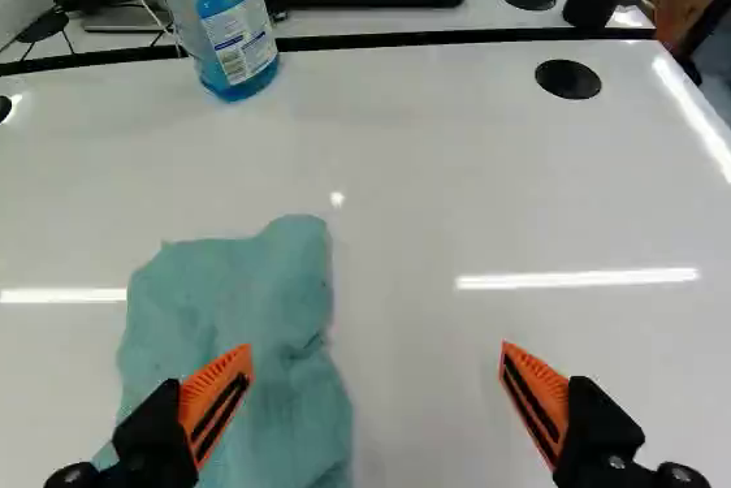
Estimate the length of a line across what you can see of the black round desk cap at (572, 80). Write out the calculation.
Physical size ≈ 9.1 cm
Edges: (536, 69), (600, 90)
Size in the image = √((600 - 536)² + (90 - 69)²) = 67 px
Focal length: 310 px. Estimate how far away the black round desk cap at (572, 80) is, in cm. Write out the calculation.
Distance = focal length × physical size / size in the image = 310 × 9.1 / 67 = 42.1 cm
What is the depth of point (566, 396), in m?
0.126
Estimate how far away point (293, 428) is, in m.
0.222
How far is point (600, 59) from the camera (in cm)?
44.9
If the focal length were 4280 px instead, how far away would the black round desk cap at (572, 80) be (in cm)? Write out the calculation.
Distance = focal length × physical size / size in the image = 4280 × 9.1 / 67 = 581.3 cm
